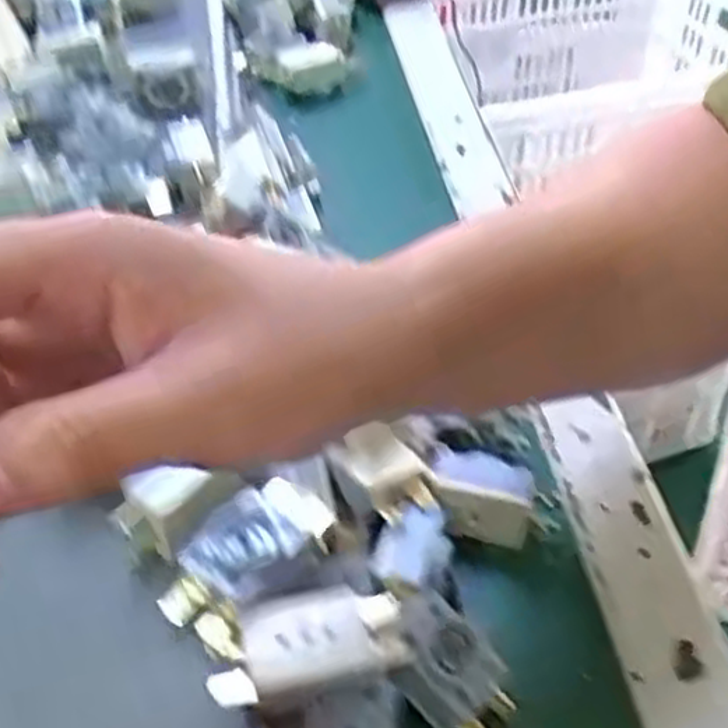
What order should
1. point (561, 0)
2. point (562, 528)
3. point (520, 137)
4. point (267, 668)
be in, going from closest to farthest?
point (267, 668), point (562, 528), point (520, 137), point (561, 0)

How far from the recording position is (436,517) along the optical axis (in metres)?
0.360

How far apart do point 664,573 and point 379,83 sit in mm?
415

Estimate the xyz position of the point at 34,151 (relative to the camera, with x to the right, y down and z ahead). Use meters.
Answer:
(-0.161, -0.104, 0.505)

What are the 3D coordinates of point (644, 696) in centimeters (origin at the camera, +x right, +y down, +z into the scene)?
(9.6, 11.4, 33.1)

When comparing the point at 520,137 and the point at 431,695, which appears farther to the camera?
the point at 520,137

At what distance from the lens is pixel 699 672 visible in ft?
1.104

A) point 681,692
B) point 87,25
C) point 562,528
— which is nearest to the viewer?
point 681,692

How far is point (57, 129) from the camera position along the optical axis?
1.722 ft

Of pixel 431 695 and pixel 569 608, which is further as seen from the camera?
pixel 569 608

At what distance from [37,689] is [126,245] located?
167 millimetres

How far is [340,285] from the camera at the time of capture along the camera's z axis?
0.789ft

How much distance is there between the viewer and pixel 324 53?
656 mm

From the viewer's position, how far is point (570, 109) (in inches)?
38.14

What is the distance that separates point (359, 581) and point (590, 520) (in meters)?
0.111

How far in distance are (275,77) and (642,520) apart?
15.97 inches

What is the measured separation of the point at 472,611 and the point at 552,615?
0.098ft

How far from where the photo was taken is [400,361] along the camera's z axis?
25.1cm

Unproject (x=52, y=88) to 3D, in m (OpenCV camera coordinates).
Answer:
(-0.164, -0.145, 0.544)

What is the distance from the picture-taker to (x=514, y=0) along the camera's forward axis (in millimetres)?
1218

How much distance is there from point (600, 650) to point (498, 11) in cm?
102.9

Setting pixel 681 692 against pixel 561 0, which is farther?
pixel 561 0

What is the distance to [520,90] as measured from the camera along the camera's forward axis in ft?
4.436
